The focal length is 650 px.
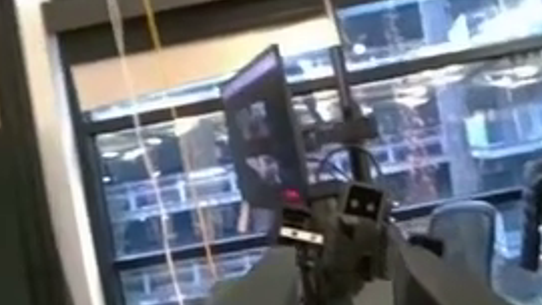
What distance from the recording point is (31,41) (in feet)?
13.183

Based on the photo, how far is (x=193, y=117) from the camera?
401.6cm

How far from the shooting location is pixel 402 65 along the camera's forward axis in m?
3.896

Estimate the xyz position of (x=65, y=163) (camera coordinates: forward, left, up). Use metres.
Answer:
(4.027, 1.251, -0.069)

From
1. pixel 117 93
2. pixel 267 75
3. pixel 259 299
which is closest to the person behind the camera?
pixel 259 299

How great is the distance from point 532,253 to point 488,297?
3.664 metres

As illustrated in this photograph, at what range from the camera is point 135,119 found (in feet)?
13.342

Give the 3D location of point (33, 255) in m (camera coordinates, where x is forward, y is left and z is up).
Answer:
(0.819, 0.295, -0.129)

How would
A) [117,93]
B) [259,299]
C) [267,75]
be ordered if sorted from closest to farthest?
1. [259,299]
2. [267,75]
3. [117,93]

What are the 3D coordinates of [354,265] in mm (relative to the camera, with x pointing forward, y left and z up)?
(717, -93, -125)

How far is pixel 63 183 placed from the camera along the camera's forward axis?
13.082 ft

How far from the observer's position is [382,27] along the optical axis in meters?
3.907

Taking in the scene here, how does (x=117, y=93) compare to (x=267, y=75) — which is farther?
(x=117, y=93)

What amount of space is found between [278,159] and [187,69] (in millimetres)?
2754

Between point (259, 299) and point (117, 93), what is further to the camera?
point (117, 93)

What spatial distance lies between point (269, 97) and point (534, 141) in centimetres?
287.3

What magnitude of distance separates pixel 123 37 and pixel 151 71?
0.276 m

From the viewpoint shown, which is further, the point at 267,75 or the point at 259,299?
the point at 267,75

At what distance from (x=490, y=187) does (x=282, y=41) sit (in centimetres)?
152.5

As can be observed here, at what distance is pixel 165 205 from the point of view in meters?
4.034

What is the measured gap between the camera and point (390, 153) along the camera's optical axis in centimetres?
393.0

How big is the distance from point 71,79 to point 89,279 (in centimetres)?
125.5

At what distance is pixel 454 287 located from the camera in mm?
86
